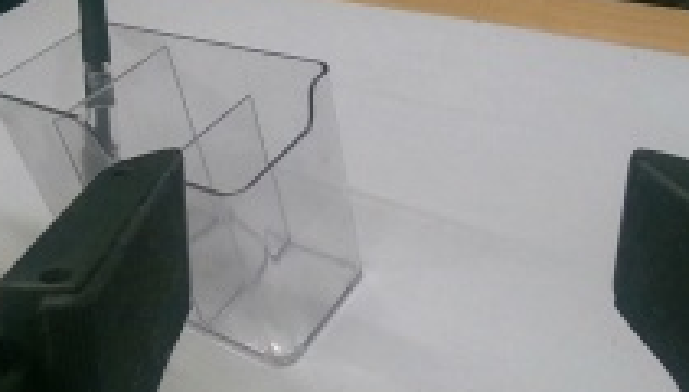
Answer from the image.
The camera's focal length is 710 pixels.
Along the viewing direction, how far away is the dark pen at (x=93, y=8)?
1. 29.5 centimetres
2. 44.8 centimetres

1

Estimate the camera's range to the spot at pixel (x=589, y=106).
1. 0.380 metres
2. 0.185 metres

1

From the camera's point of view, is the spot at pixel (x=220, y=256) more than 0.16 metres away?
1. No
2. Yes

2

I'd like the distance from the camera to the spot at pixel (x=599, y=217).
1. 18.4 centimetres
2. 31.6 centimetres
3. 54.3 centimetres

2

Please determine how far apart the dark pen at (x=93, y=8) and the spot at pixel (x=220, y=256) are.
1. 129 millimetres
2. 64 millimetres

1

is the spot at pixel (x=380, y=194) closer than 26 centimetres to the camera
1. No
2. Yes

1

